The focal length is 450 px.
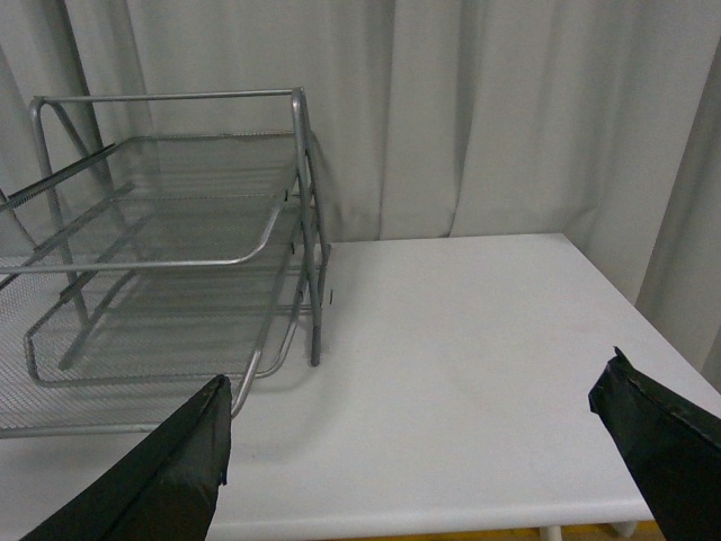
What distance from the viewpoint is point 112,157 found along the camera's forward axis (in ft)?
2.099

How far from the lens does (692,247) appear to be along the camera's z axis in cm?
67.3

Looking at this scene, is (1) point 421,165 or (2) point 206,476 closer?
(2) point 206,476

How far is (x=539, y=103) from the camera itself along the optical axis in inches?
24.93

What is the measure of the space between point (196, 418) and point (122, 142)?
0.663 meters

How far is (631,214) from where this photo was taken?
2.174ft

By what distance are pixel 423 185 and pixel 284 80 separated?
25.3cm

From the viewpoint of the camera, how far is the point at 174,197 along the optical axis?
0.621m

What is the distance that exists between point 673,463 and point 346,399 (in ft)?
1.287

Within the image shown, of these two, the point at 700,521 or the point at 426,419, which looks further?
the point at 426,419

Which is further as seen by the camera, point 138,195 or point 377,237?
point 377,237

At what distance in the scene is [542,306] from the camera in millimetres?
586

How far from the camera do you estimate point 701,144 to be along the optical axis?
63.0 cm

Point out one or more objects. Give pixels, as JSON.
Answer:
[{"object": "rack", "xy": [170, 227]}]

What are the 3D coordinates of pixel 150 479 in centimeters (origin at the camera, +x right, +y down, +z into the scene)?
(-3.2, 3.1, 6.8)

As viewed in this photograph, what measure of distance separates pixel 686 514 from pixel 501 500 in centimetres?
31.5

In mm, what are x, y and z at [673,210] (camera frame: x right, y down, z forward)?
(485, -102, 690)

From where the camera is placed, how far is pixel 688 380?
0.461 metres
